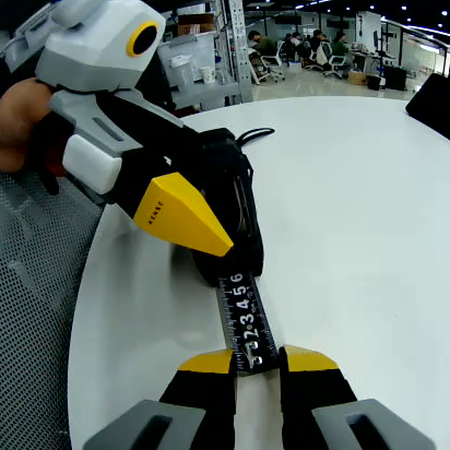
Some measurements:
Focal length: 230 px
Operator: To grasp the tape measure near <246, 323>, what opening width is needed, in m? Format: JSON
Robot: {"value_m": 0.023}
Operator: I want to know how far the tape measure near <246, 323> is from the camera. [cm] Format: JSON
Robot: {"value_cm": 11.9}
